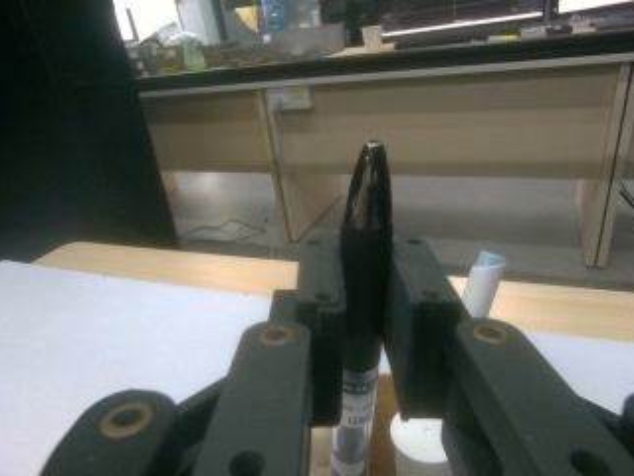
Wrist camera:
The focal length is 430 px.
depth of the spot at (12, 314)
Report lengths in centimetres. ~46 centimeters.
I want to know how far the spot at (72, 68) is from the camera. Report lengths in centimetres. ~125 centimeters.
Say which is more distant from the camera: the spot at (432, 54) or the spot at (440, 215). The spot at (440, 215).
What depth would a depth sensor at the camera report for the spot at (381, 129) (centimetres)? ~151 centimeters.
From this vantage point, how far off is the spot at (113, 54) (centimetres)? ~129 centimeters.
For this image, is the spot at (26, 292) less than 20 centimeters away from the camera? No.
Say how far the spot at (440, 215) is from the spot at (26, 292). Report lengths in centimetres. ~174 centimeters.
